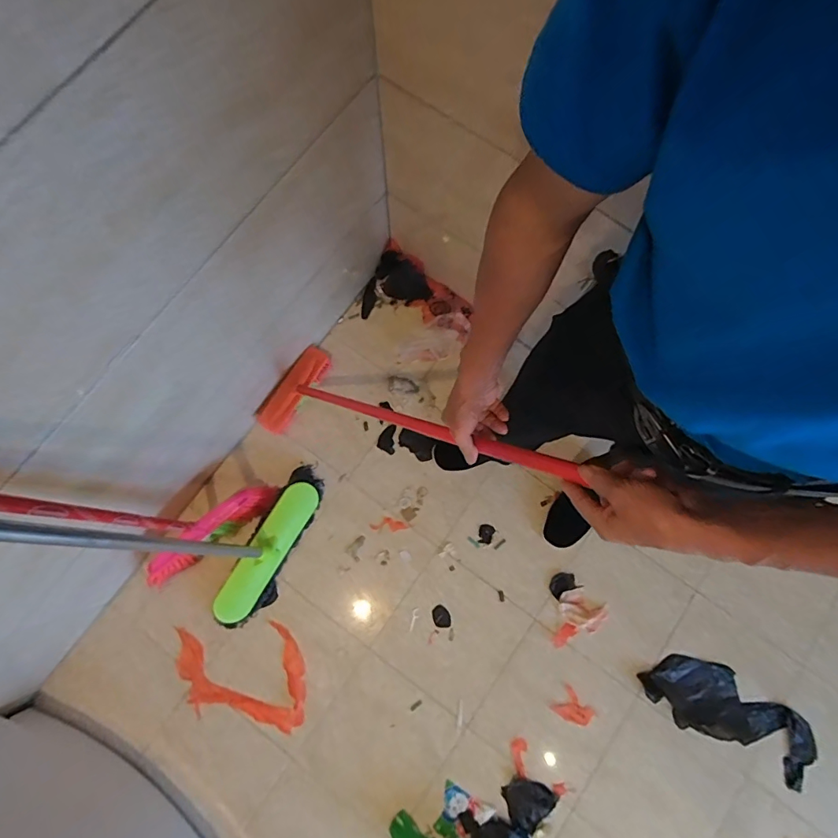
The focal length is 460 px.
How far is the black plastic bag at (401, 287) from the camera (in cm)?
133.2
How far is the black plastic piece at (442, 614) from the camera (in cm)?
118.6
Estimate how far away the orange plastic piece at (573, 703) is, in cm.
113.1
